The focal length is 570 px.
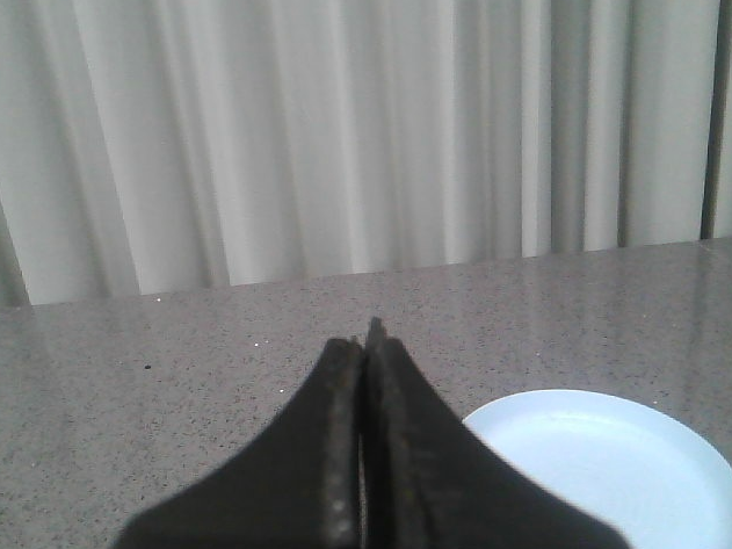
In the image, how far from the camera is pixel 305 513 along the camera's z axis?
6.2cm

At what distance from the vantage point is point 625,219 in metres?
0.811

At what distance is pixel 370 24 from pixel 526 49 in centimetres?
19.6

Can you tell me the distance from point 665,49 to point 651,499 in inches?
22.61

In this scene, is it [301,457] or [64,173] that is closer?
[301,457]

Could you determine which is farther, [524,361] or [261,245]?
[261,245]

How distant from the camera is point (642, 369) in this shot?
20.24 inches

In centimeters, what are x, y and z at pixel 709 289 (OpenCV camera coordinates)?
(38.4, 1.6, 64.3)

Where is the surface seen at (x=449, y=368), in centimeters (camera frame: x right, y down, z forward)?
(8.0, 8.9, 54.7)

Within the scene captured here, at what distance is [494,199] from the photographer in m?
0.779

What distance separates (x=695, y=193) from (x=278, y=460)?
84.0cm

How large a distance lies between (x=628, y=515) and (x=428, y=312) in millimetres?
324

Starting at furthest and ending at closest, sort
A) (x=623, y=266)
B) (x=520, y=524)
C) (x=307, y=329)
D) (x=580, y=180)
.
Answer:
(x=580, y=180) > (x=623, y=266) > (x=307, y=329) > (x=520, y=524)

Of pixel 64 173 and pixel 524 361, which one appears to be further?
pixel 64 173

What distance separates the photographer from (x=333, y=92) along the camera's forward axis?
0.715m

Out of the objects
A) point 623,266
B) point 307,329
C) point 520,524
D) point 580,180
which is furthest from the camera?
point 580,180

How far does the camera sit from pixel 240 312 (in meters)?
0.710

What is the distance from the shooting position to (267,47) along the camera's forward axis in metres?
0.704

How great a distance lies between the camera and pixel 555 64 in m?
0.715

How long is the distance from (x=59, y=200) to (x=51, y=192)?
1.4 centimetres

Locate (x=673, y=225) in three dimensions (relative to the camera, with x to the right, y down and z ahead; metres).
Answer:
(0.425, -0.068, 0.790)

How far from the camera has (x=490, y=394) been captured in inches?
19.87

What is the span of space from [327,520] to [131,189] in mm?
763
